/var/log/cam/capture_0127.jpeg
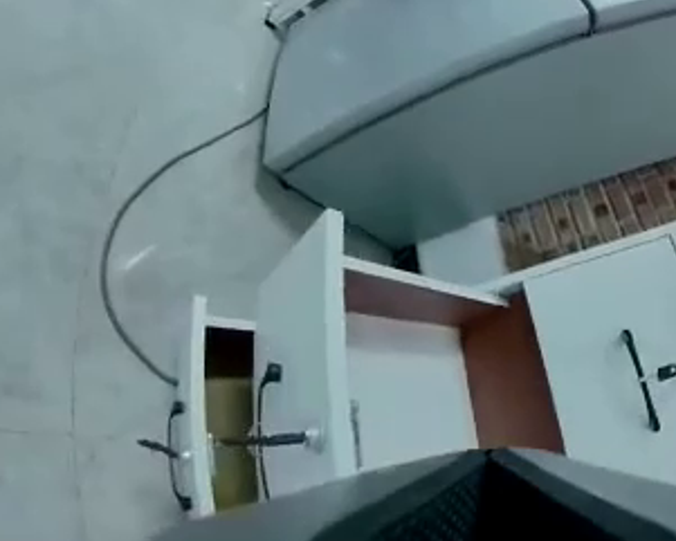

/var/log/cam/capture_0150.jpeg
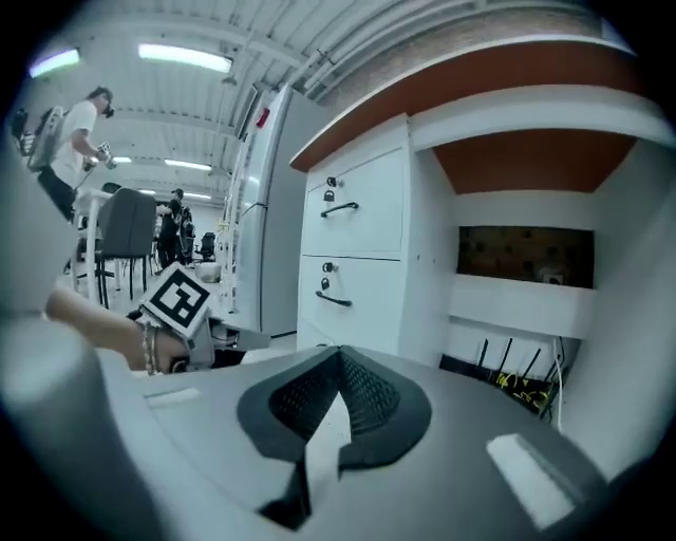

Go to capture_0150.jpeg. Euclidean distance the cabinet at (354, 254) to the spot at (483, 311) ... 480 millimeters
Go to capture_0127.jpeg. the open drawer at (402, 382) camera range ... 395 millimeters
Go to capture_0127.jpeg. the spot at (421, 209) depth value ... 854 millimeters
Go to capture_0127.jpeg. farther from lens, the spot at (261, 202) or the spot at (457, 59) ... the spot at (261, 202)
